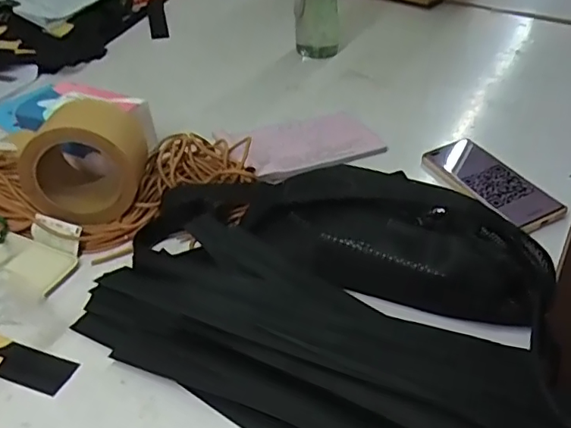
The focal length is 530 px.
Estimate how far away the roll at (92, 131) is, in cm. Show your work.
Opposite edges: (18, 160), (147, 160)
Physical span ≈ 13.2 cm
Span in pixels = 147 - 18 = 129 px
Distance = focal length · physical span / span in pixels = 530 · 13.2 / 129 = 54.2 cm
